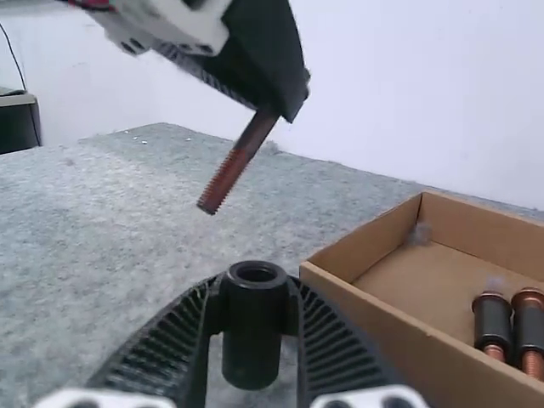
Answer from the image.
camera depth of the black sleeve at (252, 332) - 114 millimeters
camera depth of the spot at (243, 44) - 121 millimeters
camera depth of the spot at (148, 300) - 245 millimeters
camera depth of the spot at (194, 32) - 107 millimeters
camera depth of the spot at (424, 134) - 447 millimeters
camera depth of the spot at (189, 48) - 120 millimeters
